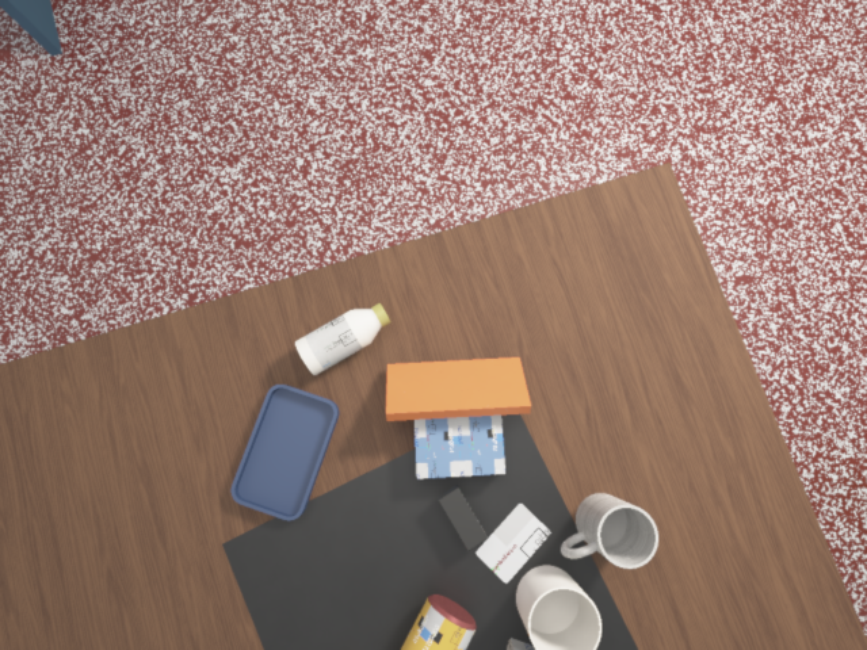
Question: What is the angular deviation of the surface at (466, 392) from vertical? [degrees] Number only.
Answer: 50

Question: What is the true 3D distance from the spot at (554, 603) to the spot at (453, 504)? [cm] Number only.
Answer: 17.8

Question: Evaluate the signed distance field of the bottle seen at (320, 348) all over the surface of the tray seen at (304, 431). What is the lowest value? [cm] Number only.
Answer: 2.5

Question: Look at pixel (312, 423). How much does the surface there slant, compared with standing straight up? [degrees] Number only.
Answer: 90

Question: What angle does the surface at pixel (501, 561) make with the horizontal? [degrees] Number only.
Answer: 0

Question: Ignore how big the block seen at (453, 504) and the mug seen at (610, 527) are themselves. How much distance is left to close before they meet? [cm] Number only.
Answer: 8.8

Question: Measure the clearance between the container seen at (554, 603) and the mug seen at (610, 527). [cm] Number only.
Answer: 2.5

